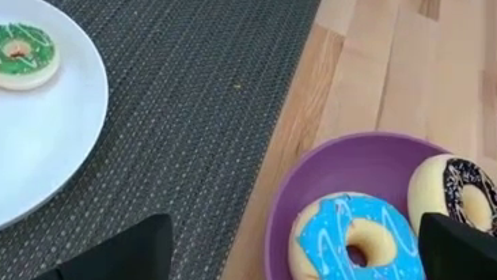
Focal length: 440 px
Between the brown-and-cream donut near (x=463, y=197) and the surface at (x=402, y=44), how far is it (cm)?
19.2 cm
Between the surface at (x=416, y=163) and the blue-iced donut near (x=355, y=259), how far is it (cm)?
9.2 cm
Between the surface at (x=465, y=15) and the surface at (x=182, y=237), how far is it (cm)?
38.7 cm
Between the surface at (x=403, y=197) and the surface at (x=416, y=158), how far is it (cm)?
3.0 cm
